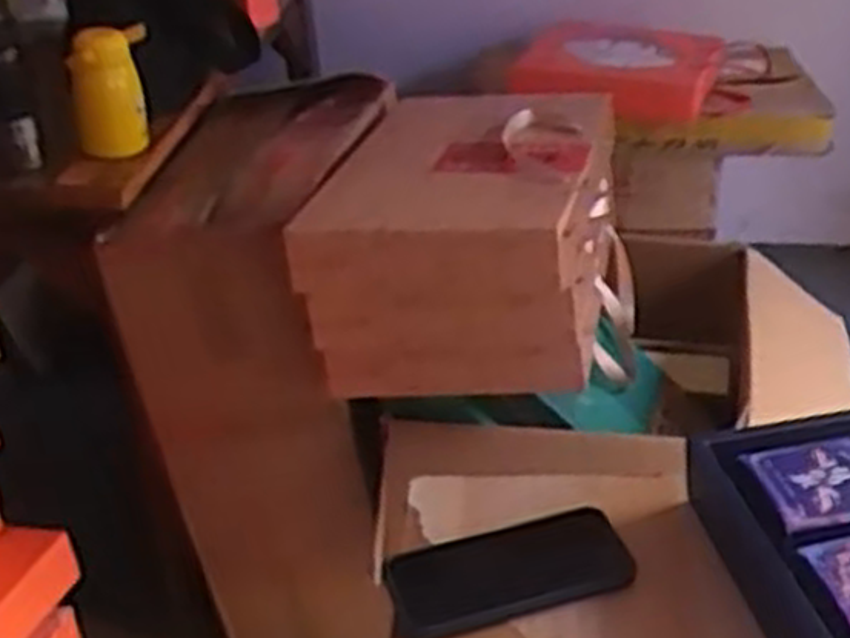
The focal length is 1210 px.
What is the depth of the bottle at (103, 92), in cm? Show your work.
Opposite edges: (105, 26), (110, 160)
True span ≈ 16.3 cm
Span in pixels = √((110 - 105)² + (160 - 26)²) = 134 px
Depth = focal length · true span / span in pixels = 1210 · 16.3 / 134 = 147.2 cm
